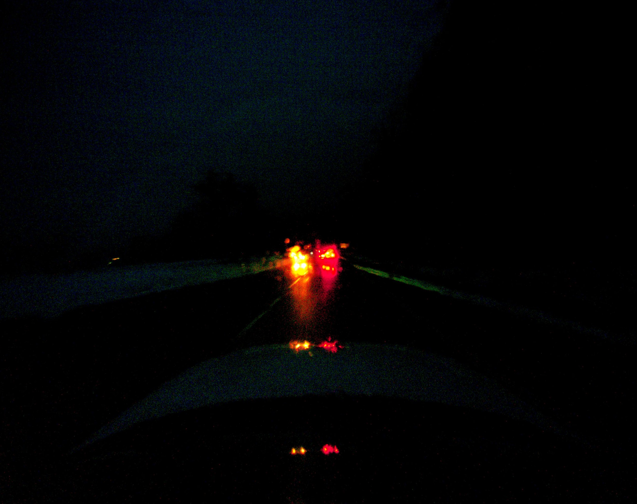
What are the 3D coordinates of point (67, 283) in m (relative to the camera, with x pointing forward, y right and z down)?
(14.60, -15.62, 2.00)

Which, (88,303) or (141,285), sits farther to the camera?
(141,285)

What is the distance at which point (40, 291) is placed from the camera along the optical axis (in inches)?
449

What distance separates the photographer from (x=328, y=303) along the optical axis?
7141 millimetres

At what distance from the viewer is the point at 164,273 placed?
674 inches

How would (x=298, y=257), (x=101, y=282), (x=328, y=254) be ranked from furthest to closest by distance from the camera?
(x=298, y=257), (x=328, y=254), (x=101, y=282)

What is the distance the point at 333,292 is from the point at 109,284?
499 inches

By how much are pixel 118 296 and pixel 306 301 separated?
364 inches

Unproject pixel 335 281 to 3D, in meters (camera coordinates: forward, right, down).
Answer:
(12.36, 0.65, 1.60)

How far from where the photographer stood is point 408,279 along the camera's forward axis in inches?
461

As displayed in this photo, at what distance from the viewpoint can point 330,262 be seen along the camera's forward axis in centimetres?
3322

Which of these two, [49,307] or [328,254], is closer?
[49,307]

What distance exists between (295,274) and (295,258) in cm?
2293

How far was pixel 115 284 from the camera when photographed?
12.2 meters

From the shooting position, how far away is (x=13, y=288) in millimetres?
12543

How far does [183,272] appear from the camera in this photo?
670 inches

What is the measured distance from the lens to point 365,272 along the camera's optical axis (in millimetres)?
16790

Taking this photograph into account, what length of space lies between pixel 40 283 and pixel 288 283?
16.9 meters

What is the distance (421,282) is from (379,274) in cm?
426

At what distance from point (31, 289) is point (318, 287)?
15069 mm

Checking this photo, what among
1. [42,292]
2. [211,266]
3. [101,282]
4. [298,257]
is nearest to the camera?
[42,292]

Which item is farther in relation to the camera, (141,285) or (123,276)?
(123,276)

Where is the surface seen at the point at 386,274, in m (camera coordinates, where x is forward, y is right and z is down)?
(14.13, 3.74, 1.37)
